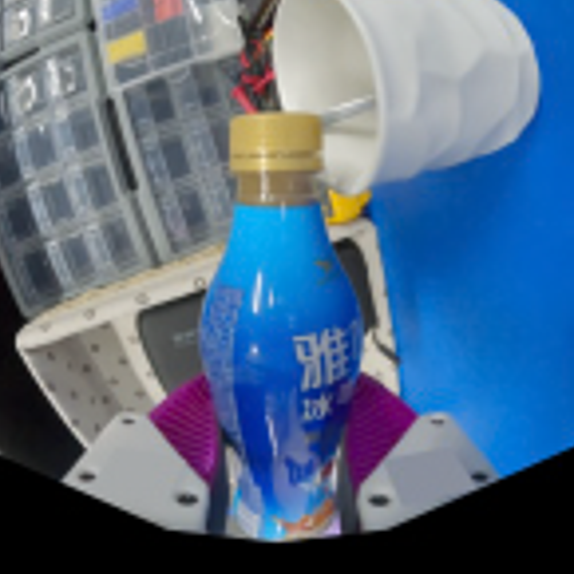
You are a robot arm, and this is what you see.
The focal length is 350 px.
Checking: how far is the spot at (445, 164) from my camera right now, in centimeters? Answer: 11.2
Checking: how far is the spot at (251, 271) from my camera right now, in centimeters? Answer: 8.9
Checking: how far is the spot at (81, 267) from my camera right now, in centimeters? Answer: 31.7
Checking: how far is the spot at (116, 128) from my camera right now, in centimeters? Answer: 28.8
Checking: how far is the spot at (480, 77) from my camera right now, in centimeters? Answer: 8.3
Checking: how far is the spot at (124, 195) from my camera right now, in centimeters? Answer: 31.0
